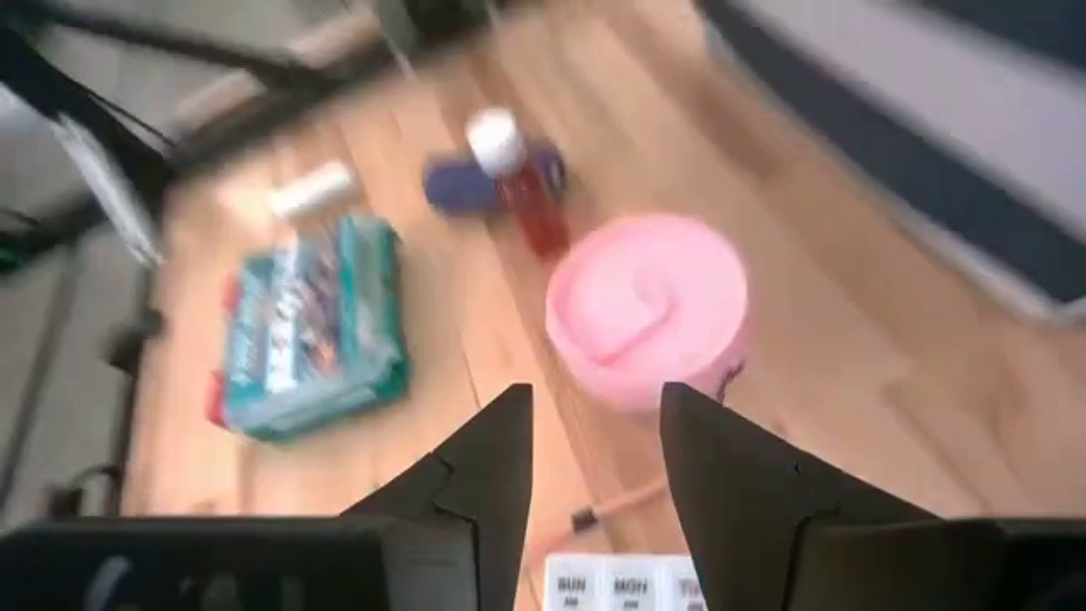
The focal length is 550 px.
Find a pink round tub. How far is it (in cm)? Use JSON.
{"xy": [647, 291], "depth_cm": 24.7}
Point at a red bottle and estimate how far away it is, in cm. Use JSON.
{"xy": [496, 138], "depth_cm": 30.9}
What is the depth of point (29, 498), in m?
0.422
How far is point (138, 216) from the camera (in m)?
0.565
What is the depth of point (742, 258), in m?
0.340
